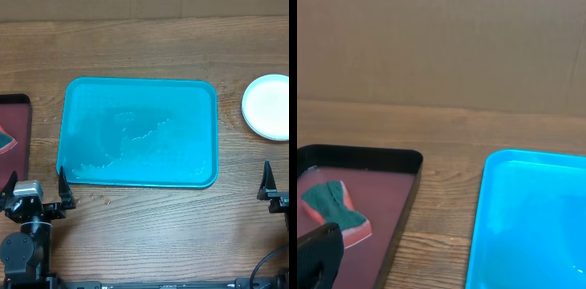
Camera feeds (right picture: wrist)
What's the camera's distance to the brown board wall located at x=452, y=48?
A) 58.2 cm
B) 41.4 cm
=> A
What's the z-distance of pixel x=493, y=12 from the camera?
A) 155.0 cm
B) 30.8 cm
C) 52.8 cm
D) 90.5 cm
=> C
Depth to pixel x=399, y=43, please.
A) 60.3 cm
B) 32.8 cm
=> A
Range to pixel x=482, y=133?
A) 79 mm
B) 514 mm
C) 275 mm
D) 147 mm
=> B
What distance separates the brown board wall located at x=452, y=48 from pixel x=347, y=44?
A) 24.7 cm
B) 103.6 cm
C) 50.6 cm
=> A
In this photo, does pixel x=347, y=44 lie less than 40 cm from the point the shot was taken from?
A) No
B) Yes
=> A
